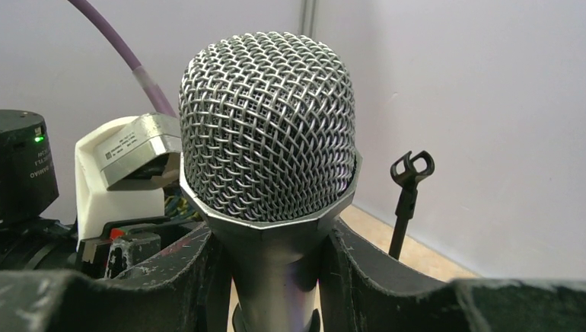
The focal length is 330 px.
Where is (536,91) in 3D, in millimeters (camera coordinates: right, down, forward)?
(364, -111, 492)

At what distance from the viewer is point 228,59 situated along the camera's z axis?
79 mm

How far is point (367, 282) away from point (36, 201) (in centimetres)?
20.4

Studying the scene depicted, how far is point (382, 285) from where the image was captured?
66 millimetres

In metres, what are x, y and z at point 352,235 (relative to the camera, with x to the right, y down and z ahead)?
(0.019, 0.022, 0.106)

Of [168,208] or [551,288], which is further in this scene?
[168,208]

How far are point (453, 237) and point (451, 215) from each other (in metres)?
0.04

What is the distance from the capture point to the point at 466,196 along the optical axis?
0.59m

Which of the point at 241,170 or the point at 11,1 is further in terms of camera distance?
the point at 11,1

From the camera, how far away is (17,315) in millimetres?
31

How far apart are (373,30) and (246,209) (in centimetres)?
69.0

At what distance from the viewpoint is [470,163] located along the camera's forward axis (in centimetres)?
57.9

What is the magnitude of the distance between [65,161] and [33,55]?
7.00 inches

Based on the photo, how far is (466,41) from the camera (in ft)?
1.81

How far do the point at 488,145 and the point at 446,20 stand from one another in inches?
8.91

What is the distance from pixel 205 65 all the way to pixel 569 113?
0.57 meters

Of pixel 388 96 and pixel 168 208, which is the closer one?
pixel 168 208

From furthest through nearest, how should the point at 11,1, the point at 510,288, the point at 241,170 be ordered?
the point at 11,1, the point at 241,170, the point at 510,288

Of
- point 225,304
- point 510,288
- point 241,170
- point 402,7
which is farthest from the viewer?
point 402,7

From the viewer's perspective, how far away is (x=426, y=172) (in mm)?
426

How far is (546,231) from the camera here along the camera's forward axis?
510 millimetres

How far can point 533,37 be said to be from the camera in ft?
1.59

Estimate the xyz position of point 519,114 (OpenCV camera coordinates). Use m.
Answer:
(0.352, -0.080, 0.513)
